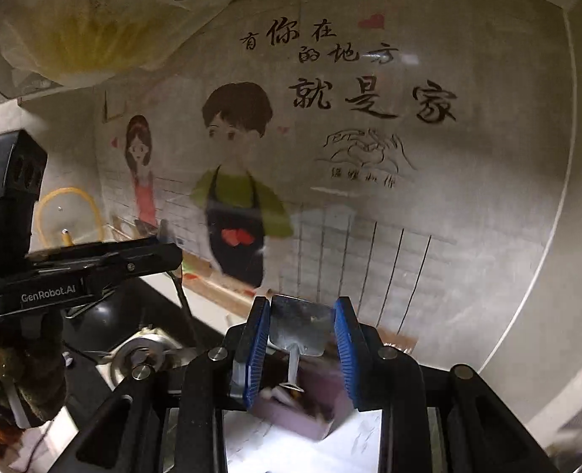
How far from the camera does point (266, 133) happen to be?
39.7cm

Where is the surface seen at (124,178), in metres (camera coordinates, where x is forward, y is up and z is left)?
(0.737, 0.197, 0.567)

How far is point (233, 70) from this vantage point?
380mm

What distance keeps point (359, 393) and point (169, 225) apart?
0.698 m

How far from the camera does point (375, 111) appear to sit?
11.78 inches

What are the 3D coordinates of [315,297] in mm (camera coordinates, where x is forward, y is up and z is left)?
(474, -114, -45)

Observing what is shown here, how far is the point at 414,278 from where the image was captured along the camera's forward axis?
1.168 feet

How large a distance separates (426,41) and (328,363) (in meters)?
0.487

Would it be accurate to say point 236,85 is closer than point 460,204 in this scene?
No

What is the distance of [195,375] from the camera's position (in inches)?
2.64

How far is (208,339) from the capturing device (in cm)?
53.0

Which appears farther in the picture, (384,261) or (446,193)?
(384,261)

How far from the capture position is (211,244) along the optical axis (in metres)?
0.583

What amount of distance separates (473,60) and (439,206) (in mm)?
205

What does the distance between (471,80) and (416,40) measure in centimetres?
8.5

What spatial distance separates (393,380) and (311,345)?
0.072 metres

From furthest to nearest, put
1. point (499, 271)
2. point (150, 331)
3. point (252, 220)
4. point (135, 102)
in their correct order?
point (135, 102)
point (150, 331)
point (252, 220)
point (499, 271)

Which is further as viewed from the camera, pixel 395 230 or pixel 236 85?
pixel 236 85

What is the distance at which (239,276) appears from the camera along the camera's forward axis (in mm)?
569

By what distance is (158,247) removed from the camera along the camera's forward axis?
15.6 centimetres

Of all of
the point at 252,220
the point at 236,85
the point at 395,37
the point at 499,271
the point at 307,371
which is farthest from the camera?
the point at 252,220

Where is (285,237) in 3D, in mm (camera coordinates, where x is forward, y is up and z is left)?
(458, -2, 9)

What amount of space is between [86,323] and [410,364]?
78.1 centimetres
